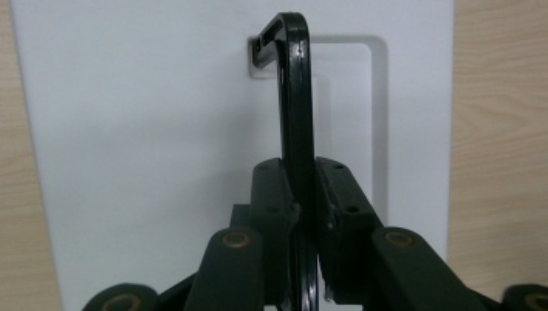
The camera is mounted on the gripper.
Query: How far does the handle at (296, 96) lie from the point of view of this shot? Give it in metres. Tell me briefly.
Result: In this image, the depth of the handle at (296, 96) is roughly 0.093m.
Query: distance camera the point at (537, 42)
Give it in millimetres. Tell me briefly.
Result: Relative to the camera, the point at (537, 42) sits at a depth of 327mm.
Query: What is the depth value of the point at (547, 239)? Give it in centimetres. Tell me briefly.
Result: The depth of the point at (547, 239) is 36.5cm.
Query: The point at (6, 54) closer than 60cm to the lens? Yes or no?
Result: Yes.
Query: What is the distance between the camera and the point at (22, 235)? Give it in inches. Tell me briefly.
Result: The point at (22, 235) sits 10.1in from the camera.
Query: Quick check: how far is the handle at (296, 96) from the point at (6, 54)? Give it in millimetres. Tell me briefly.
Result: Taking depth into account, the handle at (296, 96) and the point at (6, 54) are 252mm apart.
